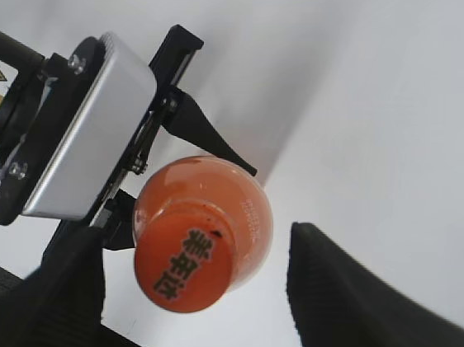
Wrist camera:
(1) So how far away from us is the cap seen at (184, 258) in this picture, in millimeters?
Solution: About 115 mm.
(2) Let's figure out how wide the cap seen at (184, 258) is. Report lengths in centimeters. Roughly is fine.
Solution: About 3 cm.
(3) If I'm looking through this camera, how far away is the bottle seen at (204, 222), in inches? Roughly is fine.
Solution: About 5 in.
